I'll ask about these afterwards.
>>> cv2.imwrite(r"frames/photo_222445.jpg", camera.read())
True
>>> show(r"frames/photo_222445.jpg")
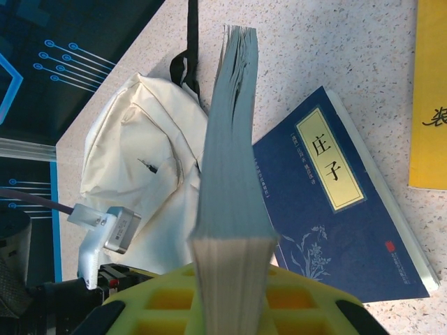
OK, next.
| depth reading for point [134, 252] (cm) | 42 |
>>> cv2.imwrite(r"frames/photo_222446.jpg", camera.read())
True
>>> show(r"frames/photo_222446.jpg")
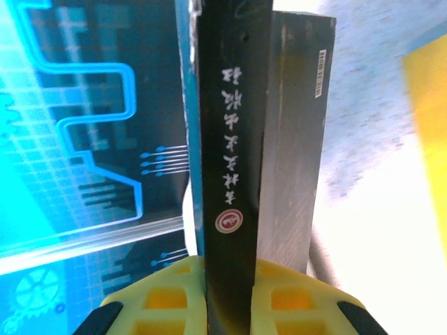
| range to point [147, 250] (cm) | 97 |
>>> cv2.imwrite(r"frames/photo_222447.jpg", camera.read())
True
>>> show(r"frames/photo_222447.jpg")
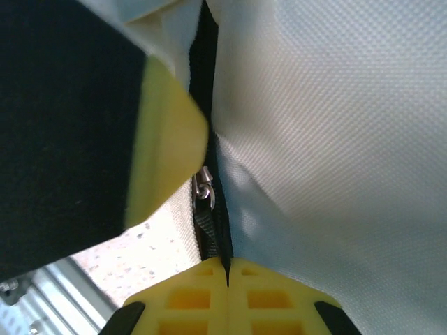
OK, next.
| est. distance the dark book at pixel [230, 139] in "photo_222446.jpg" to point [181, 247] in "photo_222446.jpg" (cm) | 100 |
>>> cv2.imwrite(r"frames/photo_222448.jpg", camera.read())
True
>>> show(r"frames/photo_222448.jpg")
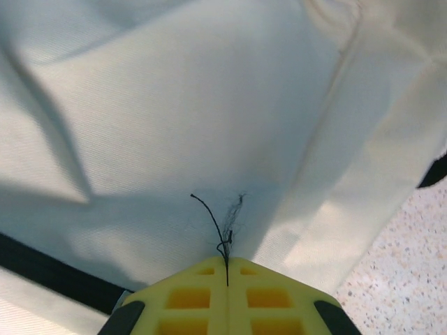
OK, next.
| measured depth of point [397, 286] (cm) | 23 |
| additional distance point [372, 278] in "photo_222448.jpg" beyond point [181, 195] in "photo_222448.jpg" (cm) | 10 |
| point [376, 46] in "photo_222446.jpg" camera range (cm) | 21 |
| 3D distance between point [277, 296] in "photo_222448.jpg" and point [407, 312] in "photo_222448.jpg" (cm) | 23 |
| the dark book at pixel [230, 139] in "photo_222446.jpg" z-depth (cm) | 6 |
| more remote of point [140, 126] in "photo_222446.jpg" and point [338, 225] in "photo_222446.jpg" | point [140, 126] in "photo_222446.jpg" |
